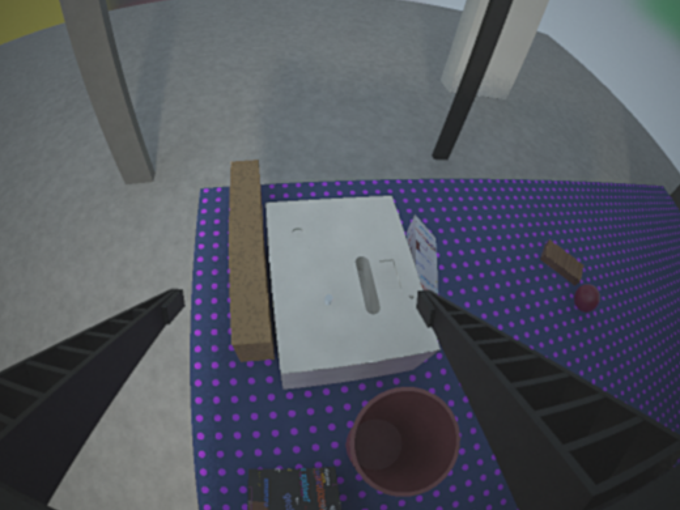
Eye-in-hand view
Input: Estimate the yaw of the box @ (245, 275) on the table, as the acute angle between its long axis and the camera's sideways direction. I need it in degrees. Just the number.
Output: 80
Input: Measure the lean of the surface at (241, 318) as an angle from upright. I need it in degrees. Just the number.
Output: 90
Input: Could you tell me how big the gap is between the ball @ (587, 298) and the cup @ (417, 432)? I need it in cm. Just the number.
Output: 30
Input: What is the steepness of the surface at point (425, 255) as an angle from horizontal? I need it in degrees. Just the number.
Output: 44
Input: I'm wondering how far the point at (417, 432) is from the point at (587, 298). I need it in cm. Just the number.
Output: 30
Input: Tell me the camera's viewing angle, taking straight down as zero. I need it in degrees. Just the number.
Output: 33
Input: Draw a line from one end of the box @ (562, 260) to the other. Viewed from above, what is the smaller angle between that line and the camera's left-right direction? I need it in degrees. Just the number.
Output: 37
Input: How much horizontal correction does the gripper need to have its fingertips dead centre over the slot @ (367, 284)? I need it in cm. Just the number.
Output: 11
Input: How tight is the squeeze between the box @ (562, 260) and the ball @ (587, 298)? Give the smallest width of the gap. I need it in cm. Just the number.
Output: 1
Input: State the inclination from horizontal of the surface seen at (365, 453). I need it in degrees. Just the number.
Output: 0
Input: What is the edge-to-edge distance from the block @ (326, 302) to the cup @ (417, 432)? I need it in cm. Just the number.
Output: 3
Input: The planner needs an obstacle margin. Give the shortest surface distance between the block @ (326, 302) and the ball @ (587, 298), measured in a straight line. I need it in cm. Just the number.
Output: 26
